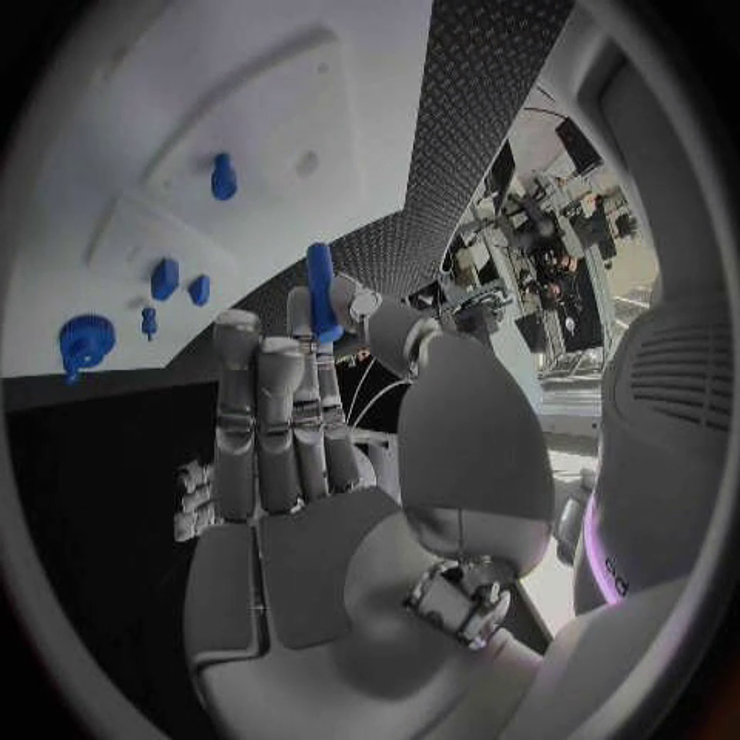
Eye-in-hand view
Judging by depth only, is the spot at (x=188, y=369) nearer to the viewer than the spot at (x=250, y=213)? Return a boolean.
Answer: false
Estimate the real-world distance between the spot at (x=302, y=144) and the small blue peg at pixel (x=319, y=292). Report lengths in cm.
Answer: around 7.4 cm
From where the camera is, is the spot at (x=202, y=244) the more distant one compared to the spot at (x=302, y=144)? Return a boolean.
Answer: true
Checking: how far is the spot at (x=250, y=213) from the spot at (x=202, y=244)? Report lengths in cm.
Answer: around 4.1 cm
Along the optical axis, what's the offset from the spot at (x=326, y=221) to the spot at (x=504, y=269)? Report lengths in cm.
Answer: around 196.4 cm
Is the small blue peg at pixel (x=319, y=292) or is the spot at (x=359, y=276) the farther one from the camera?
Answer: the spot at (x=359, y=276)
